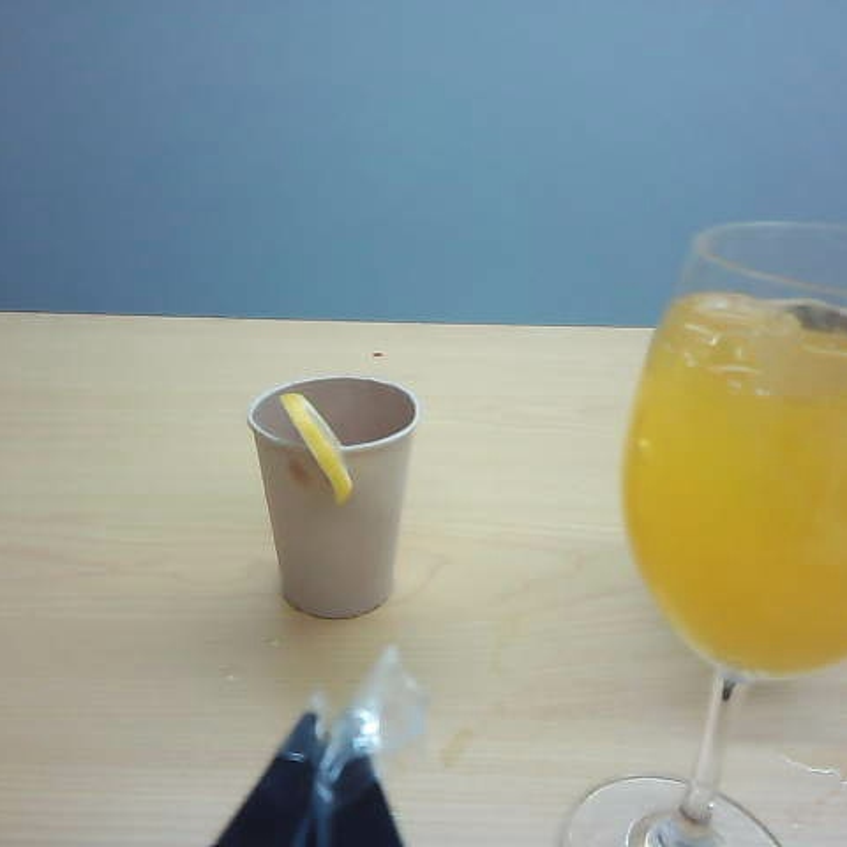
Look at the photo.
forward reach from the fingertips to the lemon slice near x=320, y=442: 18.4 cm
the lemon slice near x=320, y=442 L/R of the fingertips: Left
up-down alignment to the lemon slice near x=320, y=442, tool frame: 6.5 cm down
